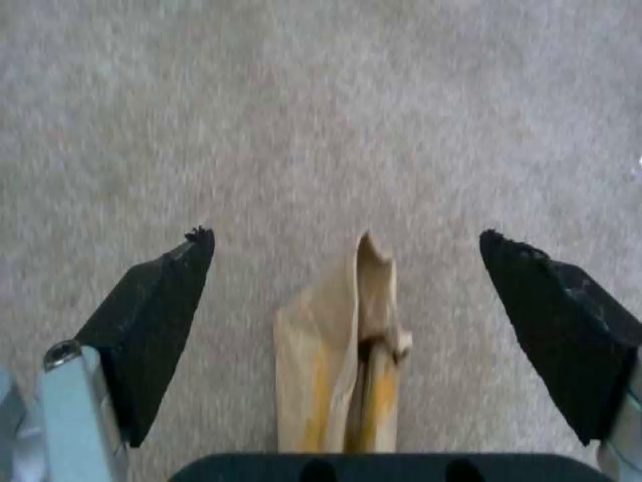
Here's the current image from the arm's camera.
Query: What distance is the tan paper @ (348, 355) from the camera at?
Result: The camera is 0.139 m from the tan paper @ (348, 355).
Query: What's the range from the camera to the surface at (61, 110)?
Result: 0.188 m or so.
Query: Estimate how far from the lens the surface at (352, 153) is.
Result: That's 0.237 m.
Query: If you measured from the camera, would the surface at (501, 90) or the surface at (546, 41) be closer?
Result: the surface at (501, 90)
